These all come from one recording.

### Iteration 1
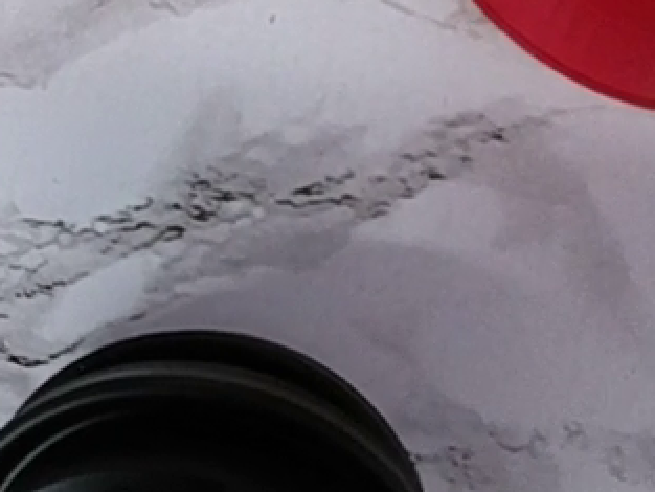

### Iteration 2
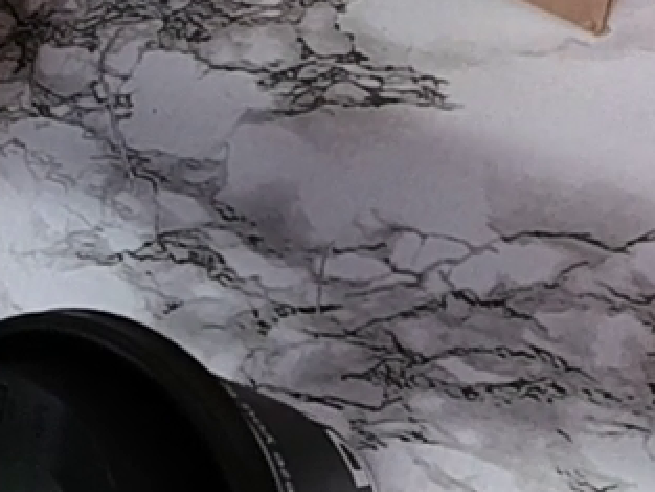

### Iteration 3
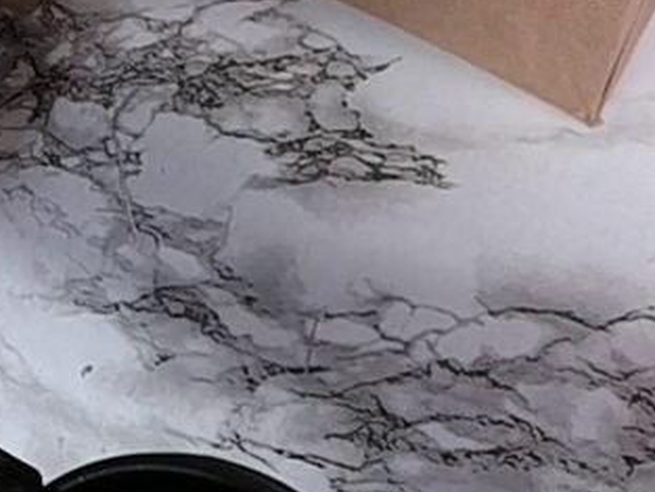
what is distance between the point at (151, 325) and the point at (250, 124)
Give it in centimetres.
8.5 cm
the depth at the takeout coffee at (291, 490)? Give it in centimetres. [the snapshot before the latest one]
10.6 cm
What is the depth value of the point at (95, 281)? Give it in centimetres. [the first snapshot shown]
14.4 cm
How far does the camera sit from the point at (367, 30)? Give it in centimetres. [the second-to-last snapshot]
24.4 cm
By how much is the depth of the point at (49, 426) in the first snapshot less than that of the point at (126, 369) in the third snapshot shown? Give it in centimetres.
14.5 cm
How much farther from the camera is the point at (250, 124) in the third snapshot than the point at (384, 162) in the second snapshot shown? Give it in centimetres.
4.4 cm
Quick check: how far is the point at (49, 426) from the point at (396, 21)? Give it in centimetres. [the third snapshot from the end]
10.6 cm
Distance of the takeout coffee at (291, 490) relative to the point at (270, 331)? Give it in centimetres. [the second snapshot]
12.2 cm
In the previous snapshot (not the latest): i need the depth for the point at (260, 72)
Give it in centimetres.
25.4 cm
